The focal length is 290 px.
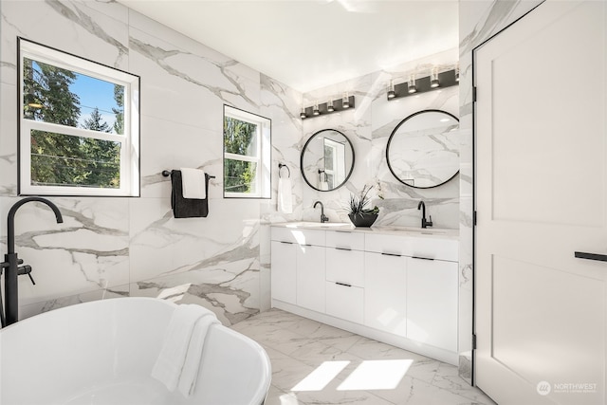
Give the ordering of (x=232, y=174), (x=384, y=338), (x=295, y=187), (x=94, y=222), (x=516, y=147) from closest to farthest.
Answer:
(x=516, y=147), (x=94, y=222), (x=384, y=338), (x=232, y=174), (x=295, y=187)

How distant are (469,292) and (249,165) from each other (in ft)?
7.91

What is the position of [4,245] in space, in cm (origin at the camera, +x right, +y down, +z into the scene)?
(-166, 24, 161)

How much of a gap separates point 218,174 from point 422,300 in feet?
6.85

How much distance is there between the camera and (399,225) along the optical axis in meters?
3.04

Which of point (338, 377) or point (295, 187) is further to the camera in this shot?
point (295, 187)

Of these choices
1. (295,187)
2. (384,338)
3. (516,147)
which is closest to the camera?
(516,147)

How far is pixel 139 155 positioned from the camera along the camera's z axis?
219cm

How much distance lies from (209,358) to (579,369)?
5.63 feet

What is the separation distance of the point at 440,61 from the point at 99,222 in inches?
128

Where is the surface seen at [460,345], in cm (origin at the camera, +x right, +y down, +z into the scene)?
(109, 100, 201)

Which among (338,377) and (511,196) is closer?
(511,196)

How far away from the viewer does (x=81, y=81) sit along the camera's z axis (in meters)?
2.02

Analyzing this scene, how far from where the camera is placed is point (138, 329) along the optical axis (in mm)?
1781

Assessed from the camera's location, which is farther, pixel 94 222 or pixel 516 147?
pixel 94 222

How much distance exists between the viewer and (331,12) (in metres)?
2.22

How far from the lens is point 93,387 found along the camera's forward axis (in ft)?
5.32

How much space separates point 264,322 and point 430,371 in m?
1.58

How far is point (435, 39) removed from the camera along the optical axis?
2.61m

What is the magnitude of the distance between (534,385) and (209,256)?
7.94 ft

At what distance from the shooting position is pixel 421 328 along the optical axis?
228 centimetres

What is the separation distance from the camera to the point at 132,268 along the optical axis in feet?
7.07

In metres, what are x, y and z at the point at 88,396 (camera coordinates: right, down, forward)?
(-1.16, 1.05, 1.57)
